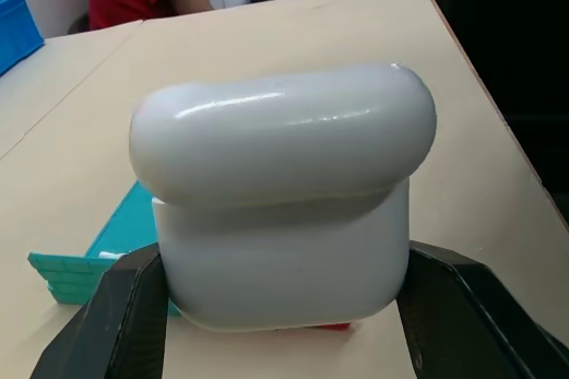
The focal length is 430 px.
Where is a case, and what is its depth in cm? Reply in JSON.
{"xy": [283, 203], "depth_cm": 7.7}
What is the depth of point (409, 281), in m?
0.087
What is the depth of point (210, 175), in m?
0.070
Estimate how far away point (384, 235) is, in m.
0.079
